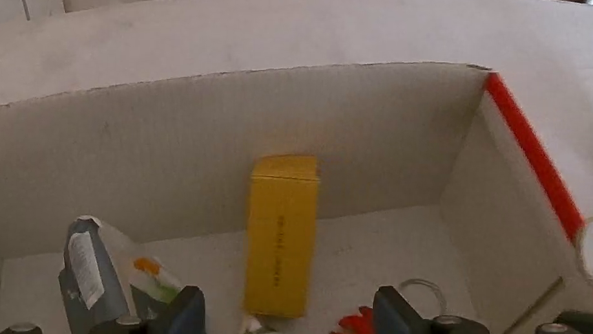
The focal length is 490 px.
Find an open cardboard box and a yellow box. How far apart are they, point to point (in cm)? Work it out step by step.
Open cardboard box: at (199, 131), depth ≈ 21.2 cm
Yellow box: at (281, 235), depth ≈ 21.2 cm
Offset in the image plane ≈ 5.9 cm
Depth offset = 21.2 - 21.2 = 0.0 cm
Distance = √(offset in the image plane² + depth offset²) = √(5.9² + 0.0²) = 5.9 cm
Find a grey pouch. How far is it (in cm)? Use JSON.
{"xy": [88, 267], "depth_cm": 18.4}
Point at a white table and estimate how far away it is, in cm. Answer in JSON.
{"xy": [294, 28], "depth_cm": 40.3}
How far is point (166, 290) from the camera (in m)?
0.22
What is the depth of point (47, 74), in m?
0.35
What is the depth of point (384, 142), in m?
0.24
